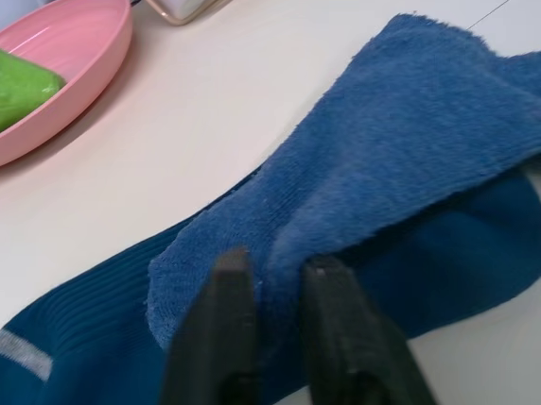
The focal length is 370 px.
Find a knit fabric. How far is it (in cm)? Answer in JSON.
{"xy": [428, 113], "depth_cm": 10.5}
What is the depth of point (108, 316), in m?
0.13
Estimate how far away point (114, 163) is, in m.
0.21
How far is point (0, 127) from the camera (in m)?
0.21
